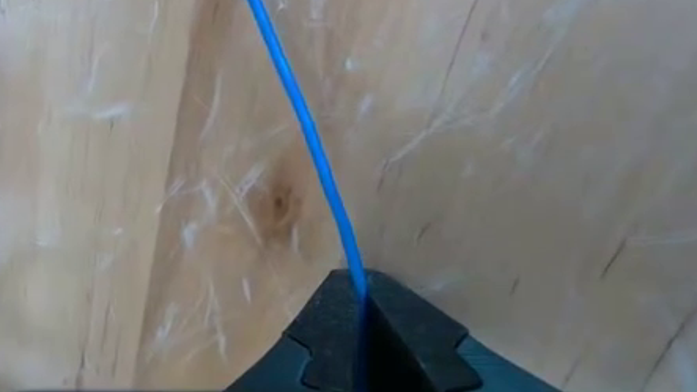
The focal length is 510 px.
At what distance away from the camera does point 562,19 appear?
0.10 m

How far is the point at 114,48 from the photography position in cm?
12.3

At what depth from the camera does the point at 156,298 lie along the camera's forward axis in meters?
0.14

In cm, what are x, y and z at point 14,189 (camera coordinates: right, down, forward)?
(-10.0, -0.2, 14.2)

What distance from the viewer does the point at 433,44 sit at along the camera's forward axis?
103 millimetres

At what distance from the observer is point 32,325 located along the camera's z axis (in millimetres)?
153

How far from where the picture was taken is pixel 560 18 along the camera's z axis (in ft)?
0.32

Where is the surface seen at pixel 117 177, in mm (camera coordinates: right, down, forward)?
(-62, -5, 131)

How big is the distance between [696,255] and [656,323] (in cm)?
1.5

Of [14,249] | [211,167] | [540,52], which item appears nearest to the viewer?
[540,52]

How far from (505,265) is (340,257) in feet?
0.12

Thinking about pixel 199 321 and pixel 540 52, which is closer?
pixel 540 52

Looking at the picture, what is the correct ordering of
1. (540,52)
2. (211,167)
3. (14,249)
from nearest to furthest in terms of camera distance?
(540,52) → (211,167) → (14,249)

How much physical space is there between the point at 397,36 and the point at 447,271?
0.164 feet

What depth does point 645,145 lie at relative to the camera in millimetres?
97

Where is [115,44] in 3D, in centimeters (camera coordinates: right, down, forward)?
(-5.8, -3.8, 12.3)

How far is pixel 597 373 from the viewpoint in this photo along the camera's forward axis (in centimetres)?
10.8

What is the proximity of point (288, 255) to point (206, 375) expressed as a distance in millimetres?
46

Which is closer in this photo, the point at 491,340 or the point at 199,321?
the point at 491,340

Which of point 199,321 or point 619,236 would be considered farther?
point 199,321

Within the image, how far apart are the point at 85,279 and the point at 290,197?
0.07 meters

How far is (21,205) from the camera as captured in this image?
14.3 centimetres

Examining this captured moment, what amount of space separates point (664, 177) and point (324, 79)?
0.07 metres
